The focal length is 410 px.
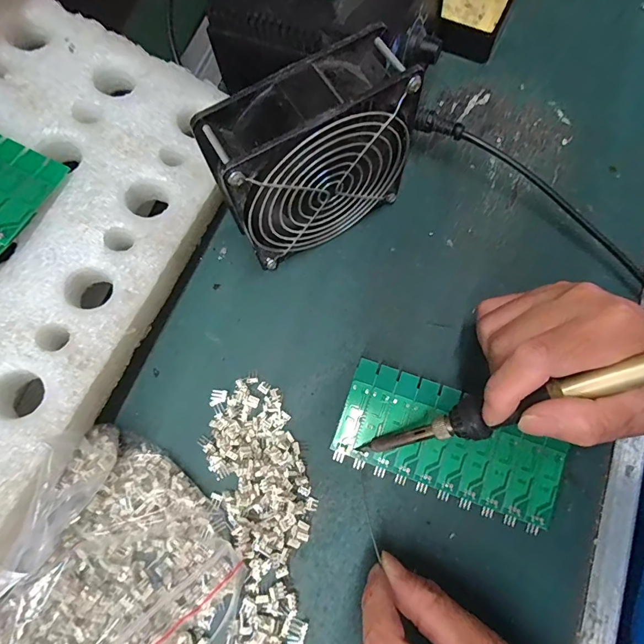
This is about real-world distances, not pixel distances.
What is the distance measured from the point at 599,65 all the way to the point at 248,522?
459mm

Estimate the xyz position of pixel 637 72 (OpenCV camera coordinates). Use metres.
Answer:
(0.270, -0.214, 0.354)

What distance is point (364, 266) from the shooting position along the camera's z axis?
307mm

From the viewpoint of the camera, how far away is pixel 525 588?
249mm

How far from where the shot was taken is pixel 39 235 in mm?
250

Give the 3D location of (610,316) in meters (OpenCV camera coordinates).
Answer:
(0.132, -0.002, 0.189)

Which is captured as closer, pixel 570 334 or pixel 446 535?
pixel 570 334

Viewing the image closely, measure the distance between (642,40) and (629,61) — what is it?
0.02 m

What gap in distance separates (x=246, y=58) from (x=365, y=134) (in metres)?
0.14

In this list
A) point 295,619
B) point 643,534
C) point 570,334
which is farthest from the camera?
point 643,534

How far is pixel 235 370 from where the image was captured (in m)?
0.29

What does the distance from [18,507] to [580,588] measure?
0.32 meters

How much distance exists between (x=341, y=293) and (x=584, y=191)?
20.4 centimetres

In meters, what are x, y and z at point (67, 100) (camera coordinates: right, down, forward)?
(-0.168, -0.146, 0.272)

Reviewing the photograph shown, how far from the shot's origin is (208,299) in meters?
0.31

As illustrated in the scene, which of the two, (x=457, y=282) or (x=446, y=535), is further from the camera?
(x=457, y=282)

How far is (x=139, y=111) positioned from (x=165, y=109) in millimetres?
17

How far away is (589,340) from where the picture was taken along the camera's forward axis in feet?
0.61

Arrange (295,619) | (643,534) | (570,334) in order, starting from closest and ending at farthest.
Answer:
(570,334) → (295,619) → (643,534)

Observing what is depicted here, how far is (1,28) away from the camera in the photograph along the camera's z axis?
0.27m

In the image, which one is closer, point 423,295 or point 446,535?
point 446,535

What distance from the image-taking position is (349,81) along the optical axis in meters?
0.22

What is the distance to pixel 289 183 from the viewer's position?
0.23 metres
